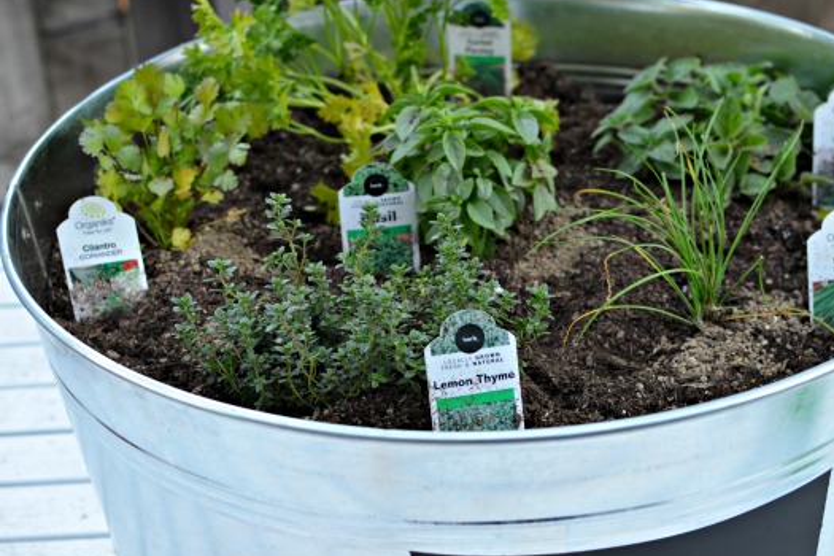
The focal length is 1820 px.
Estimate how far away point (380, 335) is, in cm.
104.7
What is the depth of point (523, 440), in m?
0.921
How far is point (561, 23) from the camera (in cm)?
147.7
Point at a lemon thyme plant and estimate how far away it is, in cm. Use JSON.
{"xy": [337, 318], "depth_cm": 106.7}
